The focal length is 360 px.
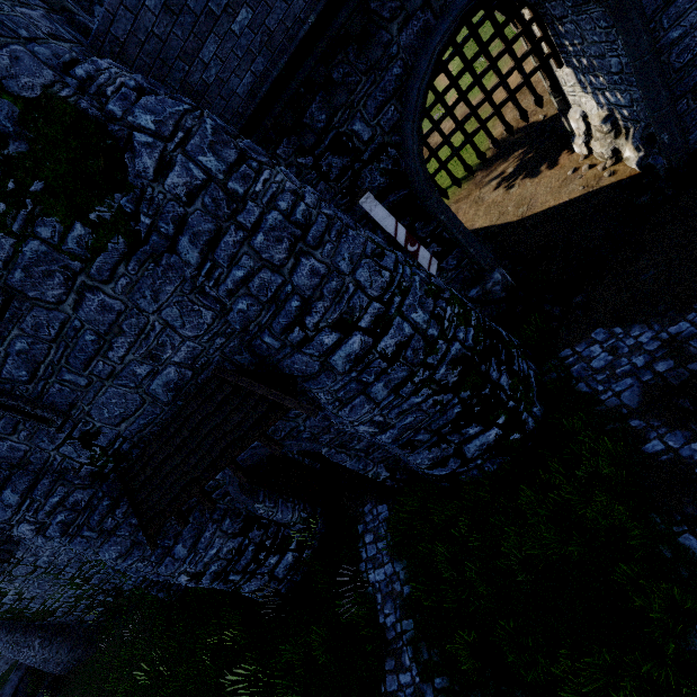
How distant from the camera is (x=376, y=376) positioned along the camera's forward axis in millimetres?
6897

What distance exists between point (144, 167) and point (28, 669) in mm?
33946

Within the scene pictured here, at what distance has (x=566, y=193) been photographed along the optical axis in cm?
1194

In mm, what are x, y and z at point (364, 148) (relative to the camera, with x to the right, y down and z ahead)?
(357, -4510, 8053)

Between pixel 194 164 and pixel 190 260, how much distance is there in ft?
4.56

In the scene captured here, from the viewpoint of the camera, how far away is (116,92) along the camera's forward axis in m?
4.92

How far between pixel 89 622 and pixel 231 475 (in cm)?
2009

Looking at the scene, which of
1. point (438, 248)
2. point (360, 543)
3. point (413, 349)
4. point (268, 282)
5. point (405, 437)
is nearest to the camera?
point (268, 282)

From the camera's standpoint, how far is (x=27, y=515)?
28.2 ft

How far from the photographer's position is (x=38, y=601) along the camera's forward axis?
64.6 ft

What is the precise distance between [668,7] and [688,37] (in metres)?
0.88

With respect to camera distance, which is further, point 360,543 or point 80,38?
point 360,543

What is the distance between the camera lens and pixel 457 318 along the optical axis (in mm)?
7347

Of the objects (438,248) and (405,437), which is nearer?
(405,437)

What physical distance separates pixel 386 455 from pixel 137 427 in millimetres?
6126

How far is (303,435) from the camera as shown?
29.2ft

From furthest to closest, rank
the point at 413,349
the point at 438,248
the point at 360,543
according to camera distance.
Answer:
the point at 360,543 > the point at 438,248 > the point at 413,349

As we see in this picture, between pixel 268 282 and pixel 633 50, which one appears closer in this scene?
pixel 268 282

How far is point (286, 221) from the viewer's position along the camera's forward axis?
5687mm

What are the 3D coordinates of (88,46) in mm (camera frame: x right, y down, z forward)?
(-4374, -5083, 6040)

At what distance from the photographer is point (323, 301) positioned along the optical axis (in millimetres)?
6183

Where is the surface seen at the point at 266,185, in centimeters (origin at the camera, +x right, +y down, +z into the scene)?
(-128, -255, 559)

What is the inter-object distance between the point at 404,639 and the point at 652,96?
44.2 feet
